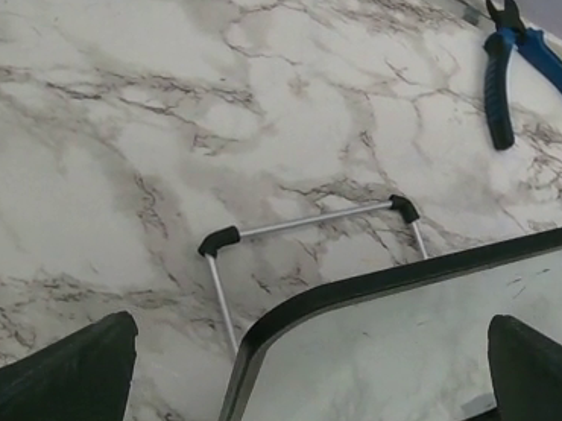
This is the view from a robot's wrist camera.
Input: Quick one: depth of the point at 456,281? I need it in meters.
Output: 0.164 m
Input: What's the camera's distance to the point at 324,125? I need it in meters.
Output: 0.424 m
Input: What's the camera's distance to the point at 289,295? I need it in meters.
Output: 0.369 m
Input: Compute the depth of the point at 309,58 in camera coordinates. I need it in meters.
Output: 0.441 m
